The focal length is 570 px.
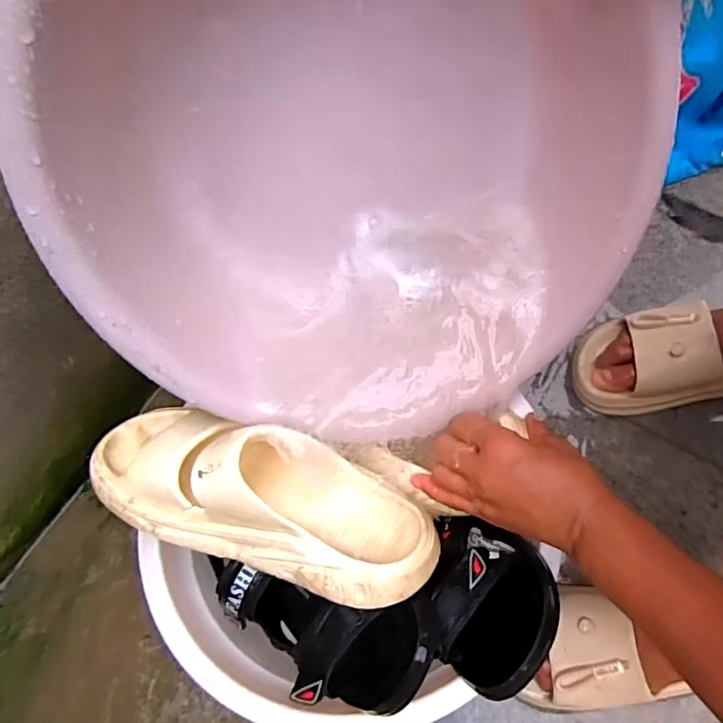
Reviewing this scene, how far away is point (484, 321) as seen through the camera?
0.450 m

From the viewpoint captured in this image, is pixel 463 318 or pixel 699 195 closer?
pixel 463 318

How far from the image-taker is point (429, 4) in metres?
0.427

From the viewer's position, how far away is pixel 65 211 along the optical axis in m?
0.345

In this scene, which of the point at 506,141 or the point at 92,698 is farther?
the point at 92,698

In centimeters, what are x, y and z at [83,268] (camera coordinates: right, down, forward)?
(-15.3, -4.8, 35.7)

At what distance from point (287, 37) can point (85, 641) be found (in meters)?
0.564

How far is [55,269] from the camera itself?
0.351m

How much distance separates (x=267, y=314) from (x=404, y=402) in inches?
5.41

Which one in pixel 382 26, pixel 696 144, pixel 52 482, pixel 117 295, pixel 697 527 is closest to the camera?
pixel 117 295

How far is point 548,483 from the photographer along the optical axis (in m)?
0.375

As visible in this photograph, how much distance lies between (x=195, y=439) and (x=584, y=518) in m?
0.284

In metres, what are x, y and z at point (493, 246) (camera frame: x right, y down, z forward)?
(0.111, -0.090, 0.468)

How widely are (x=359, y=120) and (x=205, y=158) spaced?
4.72 inches

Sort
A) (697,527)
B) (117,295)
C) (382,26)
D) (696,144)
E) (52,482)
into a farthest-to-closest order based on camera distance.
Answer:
1. (696,144)
2. (52,482)
3. (697,527)
4. (382,26)
5. (117,295)

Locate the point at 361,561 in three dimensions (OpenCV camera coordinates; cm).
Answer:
(0.2, 14.3, 38.7)

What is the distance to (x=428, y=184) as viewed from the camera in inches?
19.41

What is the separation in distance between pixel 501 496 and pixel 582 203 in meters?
0.256

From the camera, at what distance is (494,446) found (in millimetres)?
399

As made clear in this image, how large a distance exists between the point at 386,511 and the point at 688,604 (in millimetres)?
224

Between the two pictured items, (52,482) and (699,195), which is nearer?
(52,482)

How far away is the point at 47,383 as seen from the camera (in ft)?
1.817

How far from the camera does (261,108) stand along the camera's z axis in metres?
0.457
